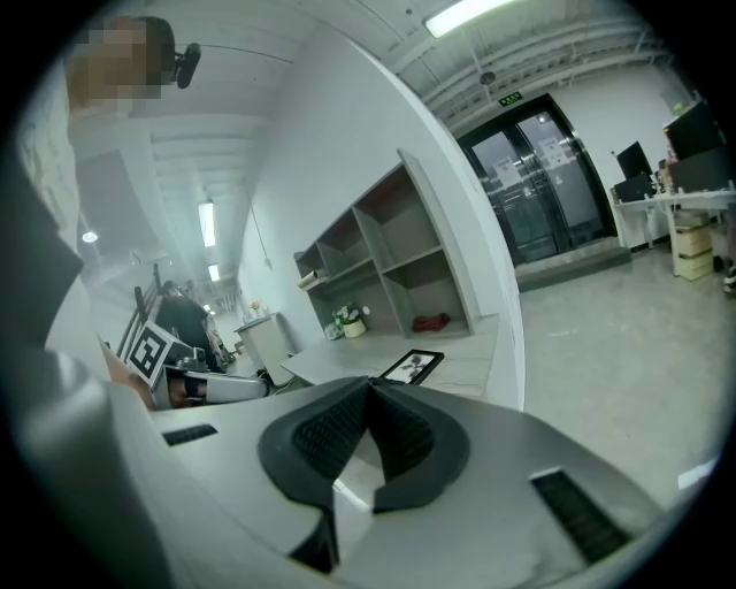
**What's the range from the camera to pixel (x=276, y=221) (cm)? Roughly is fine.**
Around 144 centimeters.

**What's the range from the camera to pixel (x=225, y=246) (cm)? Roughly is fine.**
Around 275 centimeters.

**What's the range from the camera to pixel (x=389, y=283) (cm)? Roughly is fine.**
Around 66 centimeters.

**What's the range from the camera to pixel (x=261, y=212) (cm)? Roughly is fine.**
Around 165 centimeters.

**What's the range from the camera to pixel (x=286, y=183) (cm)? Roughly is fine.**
Around 116 centimeters.

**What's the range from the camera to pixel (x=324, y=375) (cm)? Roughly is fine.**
Around 60 centimeters.

